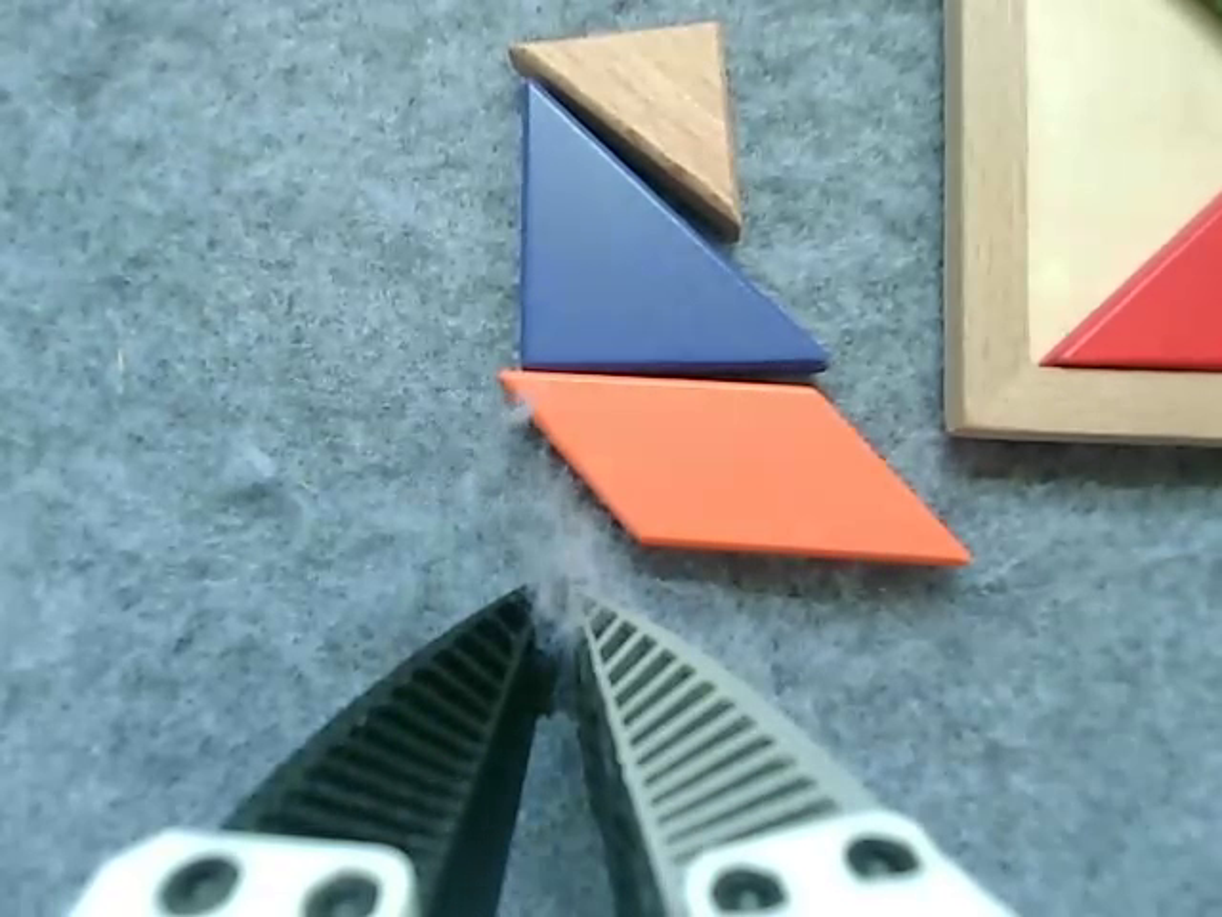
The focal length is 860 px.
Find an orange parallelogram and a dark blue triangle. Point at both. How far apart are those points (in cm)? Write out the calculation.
Orange parallelogram: at (736, 469), depth ≈ 12.5 cm
Dark blue triangle: at (611, 268), depth ≈ 13.1 cm
Offset in the image plane ≈ 3.5 cm
Depth offset = 13.1 − 12.5 = 0.6 cm
Distance = √(offset in the image plane² + depth offset²) = √(3.5² + 0.6²) = 3.6 cm
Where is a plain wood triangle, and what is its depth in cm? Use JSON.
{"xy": [650, 98], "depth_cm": 13.3}
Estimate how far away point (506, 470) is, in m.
0.136
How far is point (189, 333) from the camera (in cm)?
14.2
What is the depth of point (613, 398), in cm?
12.8
